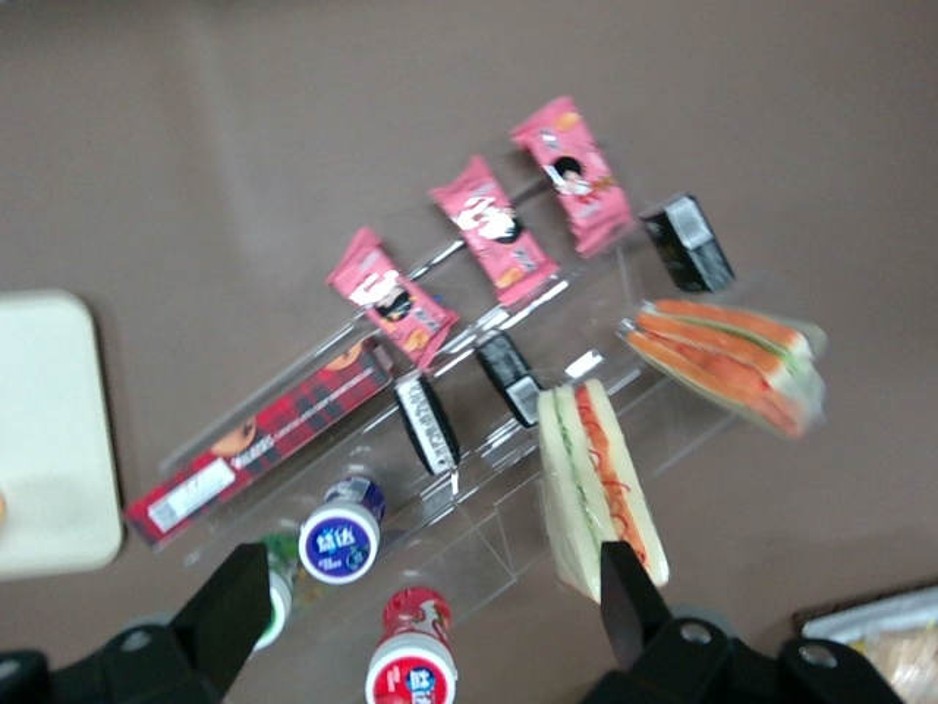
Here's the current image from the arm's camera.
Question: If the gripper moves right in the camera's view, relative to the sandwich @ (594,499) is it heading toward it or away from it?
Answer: toward it

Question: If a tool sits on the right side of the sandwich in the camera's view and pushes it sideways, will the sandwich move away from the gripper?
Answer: no

